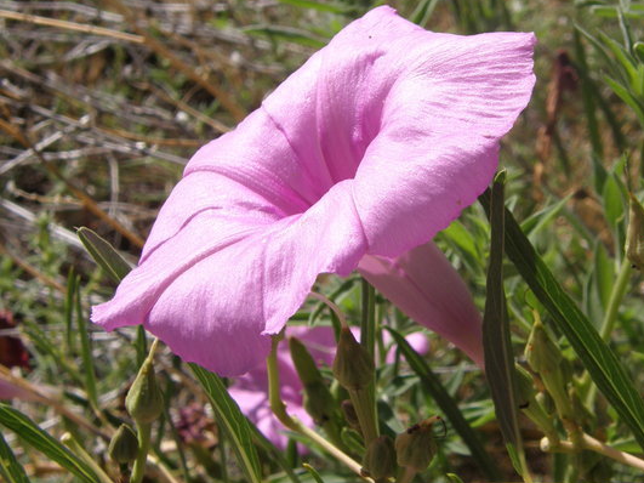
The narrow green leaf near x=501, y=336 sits 18.4 centimeters from the camera.
